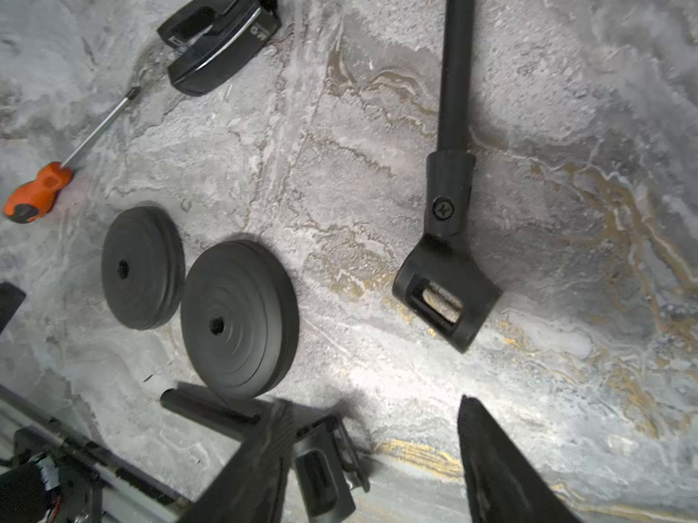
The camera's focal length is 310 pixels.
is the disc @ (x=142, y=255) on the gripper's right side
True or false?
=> false
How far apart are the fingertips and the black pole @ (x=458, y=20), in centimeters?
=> Around 18.1cm, I'd say.
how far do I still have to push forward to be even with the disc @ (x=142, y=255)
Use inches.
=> Around 7.1in to go.
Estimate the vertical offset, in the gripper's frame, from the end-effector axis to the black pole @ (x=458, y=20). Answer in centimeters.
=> Shift 11.3cm up.
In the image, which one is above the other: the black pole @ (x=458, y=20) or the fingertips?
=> In the image, the black pole @ (x=458, y=20) is above the fingertips.
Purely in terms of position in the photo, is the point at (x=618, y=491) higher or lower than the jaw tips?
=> In the photo, the point at (x=618, y=491) appears lower than the jaw tips.
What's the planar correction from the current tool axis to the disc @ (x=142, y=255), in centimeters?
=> Shift 21.7cm left and 4.8cm down.
